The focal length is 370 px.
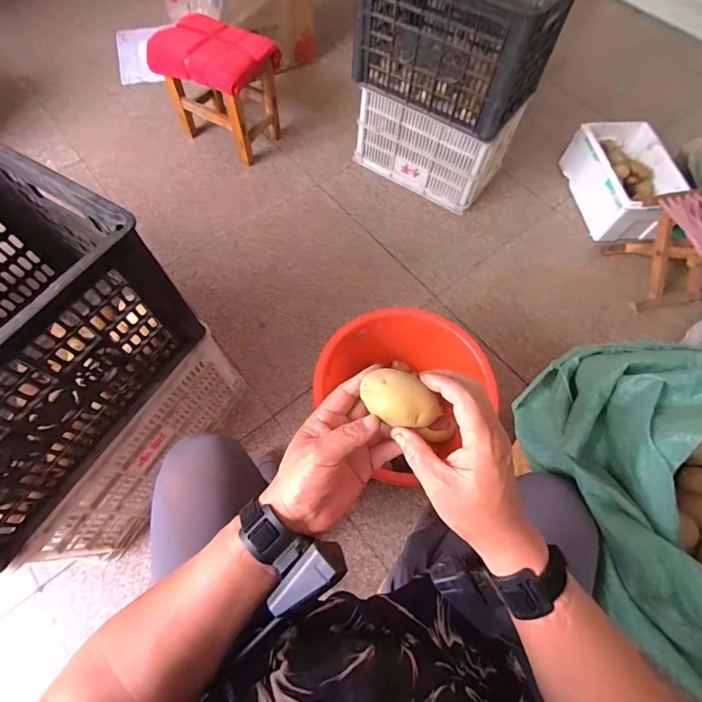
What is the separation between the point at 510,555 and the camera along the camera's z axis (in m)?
0.288

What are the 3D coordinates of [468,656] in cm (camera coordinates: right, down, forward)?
(13.1, 34.2, 40.9)

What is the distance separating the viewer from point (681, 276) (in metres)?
1.227

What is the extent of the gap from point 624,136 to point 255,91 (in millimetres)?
1379

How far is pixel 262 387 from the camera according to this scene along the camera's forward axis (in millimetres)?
1005

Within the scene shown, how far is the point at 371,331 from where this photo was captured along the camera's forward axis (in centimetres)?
78.1

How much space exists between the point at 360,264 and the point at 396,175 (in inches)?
16.64

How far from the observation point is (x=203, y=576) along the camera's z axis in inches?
12.10

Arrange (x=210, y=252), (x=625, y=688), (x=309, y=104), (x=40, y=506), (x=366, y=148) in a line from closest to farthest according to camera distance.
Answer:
(x=625, y=688) → (x=40, y=506) → (x=210, y=252) → (x=366, y=148) → (x=309, y=104)

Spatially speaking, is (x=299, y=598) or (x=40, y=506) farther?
(x=40, y=506)

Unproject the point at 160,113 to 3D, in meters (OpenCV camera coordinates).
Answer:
(-0.751, -0.934, 1.455)

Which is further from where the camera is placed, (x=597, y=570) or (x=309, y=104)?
(x=309, y=104)

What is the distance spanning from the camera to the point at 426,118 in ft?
3.752

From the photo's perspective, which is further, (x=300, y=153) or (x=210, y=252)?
(x=300, y=153)

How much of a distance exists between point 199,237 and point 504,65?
979 mm

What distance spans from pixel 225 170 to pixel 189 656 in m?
1.421

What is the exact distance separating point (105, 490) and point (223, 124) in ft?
4.238

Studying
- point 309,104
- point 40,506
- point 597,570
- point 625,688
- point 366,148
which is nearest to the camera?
point 625,688

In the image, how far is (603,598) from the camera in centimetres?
44.9

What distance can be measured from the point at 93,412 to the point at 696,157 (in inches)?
84.72

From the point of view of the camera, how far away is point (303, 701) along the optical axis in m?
0.285

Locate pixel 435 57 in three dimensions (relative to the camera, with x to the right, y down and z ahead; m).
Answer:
(0.225, -0.776, 0.991)

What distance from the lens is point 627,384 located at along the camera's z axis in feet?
1.588
